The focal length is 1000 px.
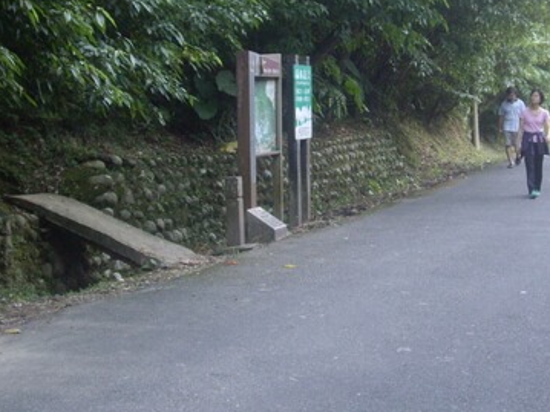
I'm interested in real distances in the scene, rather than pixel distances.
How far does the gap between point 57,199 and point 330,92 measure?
7339mm

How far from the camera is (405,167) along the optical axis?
2235 cm

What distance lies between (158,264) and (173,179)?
3.45 metres

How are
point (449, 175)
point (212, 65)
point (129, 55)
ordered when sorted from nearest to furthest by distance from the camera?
point (129, 55)
point (212, 65)
point (449, 175)

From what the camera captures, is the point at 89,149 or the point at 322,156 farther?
the point at 322,156

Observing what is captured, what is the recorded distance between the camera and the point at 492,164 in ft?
85.7

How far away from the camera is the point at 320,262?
33.7ft

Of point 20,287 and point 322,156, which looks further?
point 322,156

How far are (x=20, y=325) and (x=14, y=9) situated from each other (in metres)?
2.42

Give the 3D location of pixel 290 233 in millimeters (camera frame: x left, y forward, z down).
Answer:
(-198, 12757, 348)

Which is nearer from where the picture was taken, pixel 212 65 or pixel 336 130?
pixel 212 65

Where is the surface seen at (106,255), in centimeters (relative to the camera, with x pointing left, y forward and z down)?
(190, 1156, 55)

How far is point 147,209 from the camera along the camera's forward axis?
13.1 meters

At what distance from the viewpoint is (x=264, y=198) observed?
53.3 feet

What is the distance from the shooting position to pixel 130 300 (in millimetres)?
8640

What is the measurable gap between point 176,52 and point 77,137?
9.94 ft

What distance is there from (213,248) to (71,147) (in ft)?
8.06

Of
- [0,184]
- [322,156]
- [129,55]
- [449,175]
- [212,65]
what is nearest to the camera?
[129,55]

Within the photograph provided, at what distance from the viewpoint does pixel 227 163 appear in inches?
601

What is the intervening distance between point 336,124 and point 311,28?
13.3ft

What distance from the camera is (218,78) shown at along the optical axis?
14722 millimetres

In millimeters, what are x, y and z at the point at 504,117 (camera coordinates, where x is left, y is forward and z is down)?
(-5662, 24189, -2182)

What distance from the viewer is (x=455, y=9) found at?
20457mm
